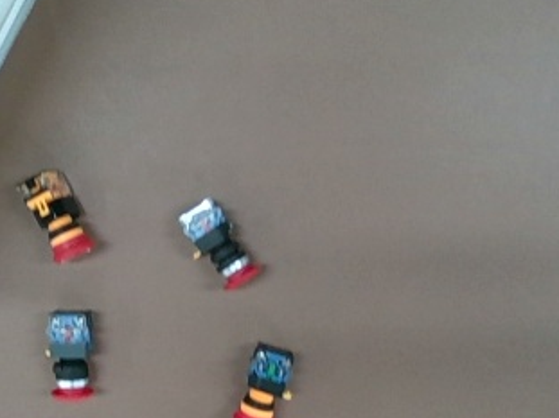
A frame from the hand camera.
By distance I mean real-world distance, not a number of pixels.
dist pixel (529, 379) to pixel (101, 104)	46 centimetres
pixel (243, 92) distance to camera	61 centimetres
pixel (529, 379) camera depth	64 centimetres
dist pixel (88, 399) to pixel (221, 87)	31 centimetres
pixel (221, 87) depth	61 centimetres
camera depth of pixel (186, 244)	62 centimetres
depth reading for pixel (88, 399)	62 centimetres
